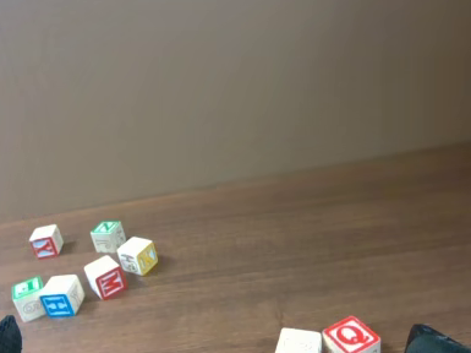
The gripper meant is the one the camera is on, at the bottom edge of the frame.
Q: How far would the fingers have to move in a straight line to touch the green block at pixel (25, 288)?
A: Distance from the fingertips to the green block at pixel (25, 288): 0.373 meters.
Q: fingertips to the plain pale block at pixel (299, 346) under 0.3 meters? Answer yes or no.
A: yes
Q: How far am I from the red-lettered block at pixel (107, 277), measured at the fingertips?
A: From the end effector fingertips to the red-lettered block at pixel (107, 277) it is 0.340 meters.
